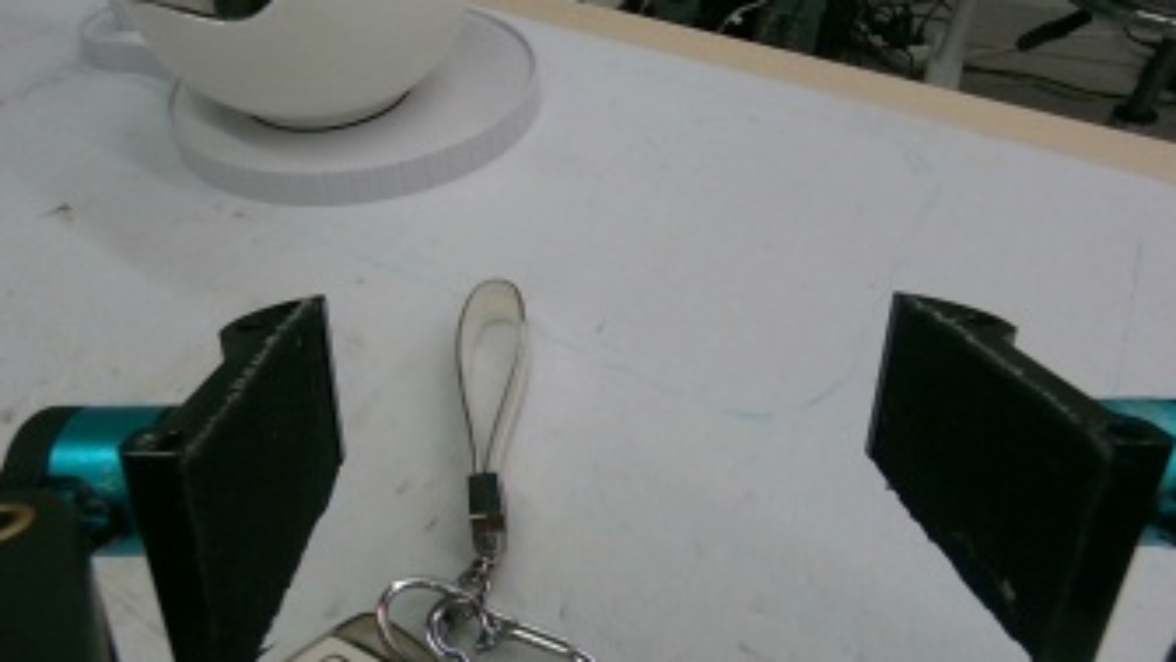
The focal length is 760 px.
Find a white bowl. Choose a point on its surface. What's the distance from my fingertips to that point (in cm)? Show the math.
Where the fingertips would meet: pixel (605, 429), depth ≈ 11.2 cm
White bowl: pixel (316, 61), depth ≈ 27.0 cm
Ahead = object depth − fingertip depth = 27.0 − 11.2 = 15.8 cm
Right of the fingertips ≈ -9.0 cm
Down from the fingertips ≈ -12.2 cm
Total distance = √(ahead² + right² + down²) = √(15.8² + (-9.0)² + (-12.2)²) = 21.9 cm
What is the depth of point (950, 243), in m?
0.274
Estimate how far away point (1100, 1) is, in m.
0.804
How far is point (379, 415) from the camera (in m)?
0.225
